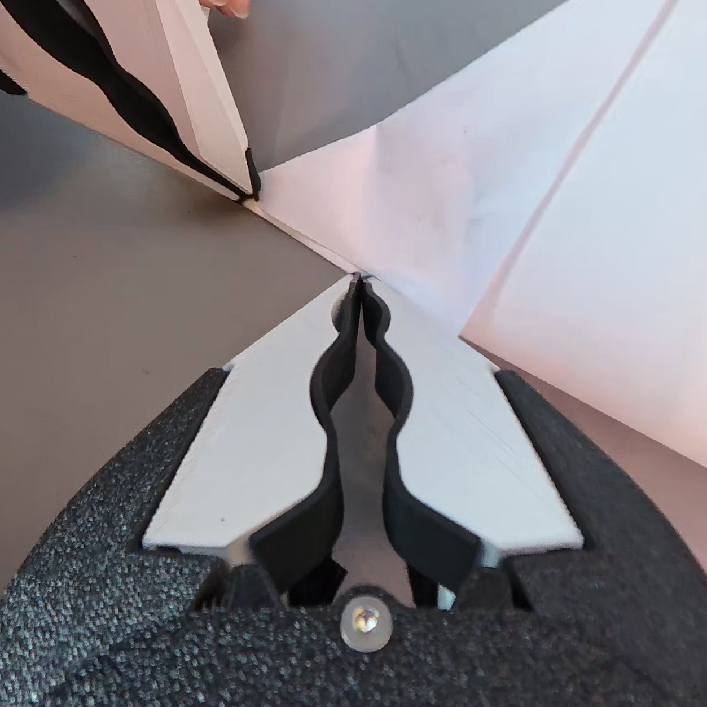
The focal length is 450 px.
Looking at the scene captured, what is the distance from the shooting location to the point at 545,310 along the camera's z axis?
14.2 centimetres

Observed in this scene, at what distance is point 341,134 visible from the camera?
0.153m

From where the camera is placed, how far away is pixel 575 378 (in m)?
0.141

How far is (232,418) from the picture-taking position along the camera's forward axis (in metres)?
0.086

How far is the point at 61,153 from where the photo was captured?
0.174 metres

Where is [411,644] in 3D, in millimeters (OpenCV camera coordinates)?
(7, 32, 52)

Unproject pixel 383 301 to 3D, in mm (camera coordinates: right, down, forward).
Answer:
(8, -14, 120)

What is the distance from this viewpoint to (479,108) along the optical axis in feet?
0.471

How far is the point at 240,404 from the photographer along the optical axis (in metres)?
0.089

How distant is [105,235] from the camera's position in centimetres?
17.2

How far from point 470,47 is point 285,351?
121mm

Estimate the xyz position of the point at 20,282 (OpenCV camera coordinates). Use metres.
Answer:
(-0.129, -0.029, 0.180)

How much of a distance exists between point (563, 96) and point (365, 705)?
16.2cm

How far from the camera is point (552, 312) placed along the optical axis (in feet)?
0.465

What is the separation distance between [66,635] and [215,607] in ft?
0.055
